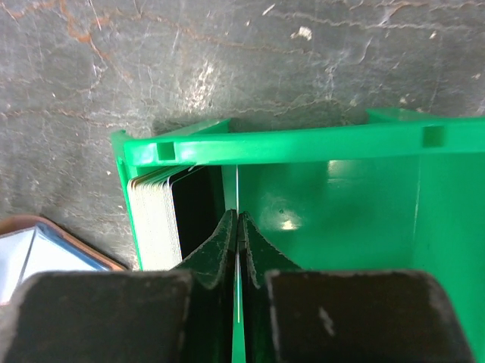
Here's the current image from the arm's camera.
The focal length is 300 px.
1. Please say if the brown cover at column 17, row 222 is on the left or right of the tool.
left
2. How far should the hand move laterally to line up with the white page at column 14, row 243, in mm?
left: 190
3. What's the approach distance from the fingertips to the white page at column 14, row 243, in mm?
39
4. Compute the distance along the gripper's forward axis from the finger tips to the brown cover at column 17, row 222. (in mm)
49
